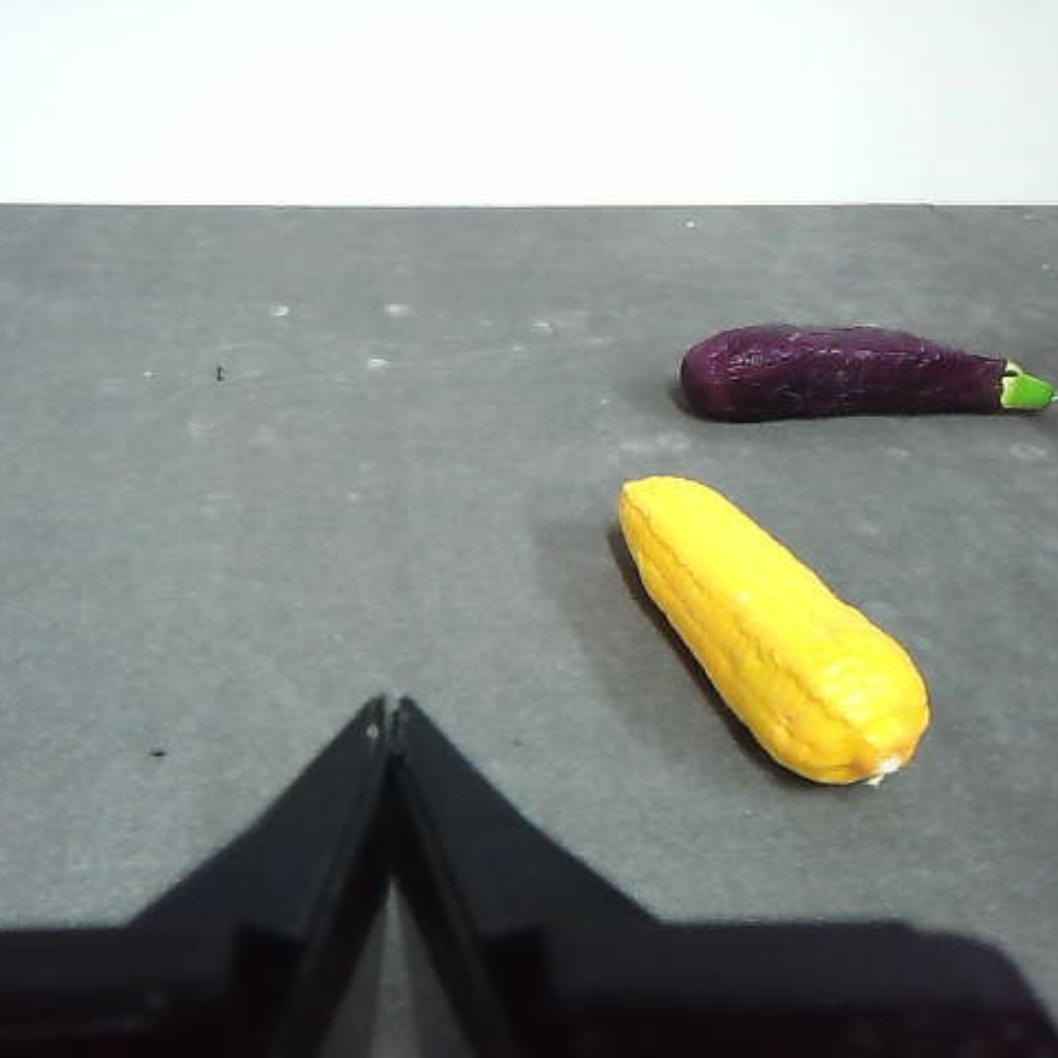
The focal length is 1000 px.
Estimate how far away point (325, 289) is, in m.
0.57
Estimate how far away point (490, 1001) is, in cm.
7.2
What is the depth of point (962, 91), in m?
0.70
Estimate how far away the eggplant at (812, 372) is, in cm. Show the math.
Physical size ≈ 15.5 cm
Edges: (682, 372), (1023, 372)
Apparent size = 1023 - 682 = 341 px
Distance from the camera = focal length * physical size / apparent size = 1000 * 15.5 / 341 = 45.5 cm
